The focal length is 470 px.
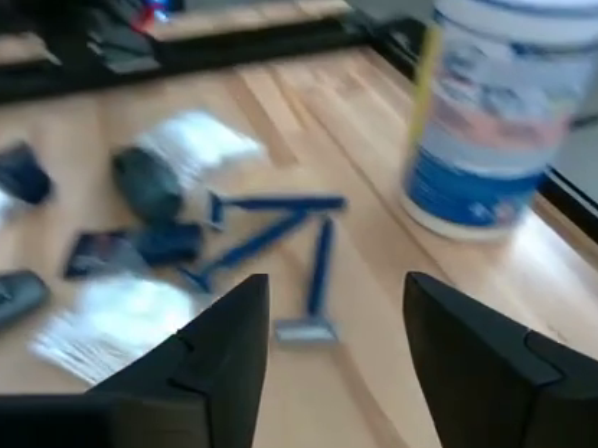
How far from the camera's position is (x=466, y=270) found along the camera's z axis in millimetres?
352

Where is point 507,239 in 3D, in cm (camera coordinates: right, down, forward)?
(16.8, 1.3, 37.5)

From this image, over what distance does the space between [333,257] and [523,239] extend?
0.156 meters

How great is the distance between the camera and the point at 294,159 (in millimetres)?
446

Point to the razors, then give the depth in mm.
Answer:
[274, 229], 372 mm

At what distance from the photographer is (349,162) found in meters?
0.444

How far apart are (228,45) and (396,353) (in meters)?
0.442

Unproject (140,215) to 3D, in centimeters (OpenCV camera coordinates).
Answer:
(-12.0, -0.7, 35.6)

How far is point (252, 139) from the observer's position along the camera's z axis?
0.468m

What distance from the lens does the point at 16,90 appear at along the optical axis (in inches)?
19.57

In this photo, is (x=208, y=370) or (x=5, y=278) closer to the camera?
(x=208, y=370)

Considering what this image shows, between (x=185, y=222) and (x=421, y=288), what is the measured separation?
273 millimetres

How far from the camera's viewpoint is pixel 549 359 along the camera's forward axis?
0.217ft

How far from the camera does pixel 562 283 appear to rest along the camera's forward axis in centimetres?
34.5

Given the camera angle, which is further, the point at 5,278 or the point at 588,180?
the point at 588,180

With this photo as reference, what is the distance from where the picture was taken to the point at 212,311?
8.5cm

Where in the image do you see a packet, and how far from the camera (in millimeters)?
[124, 316], 289 millimeters

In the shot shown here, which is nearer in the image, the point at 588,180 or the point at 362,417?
the point at 362,417

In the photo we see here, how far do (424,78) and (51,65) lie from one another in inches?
16.72
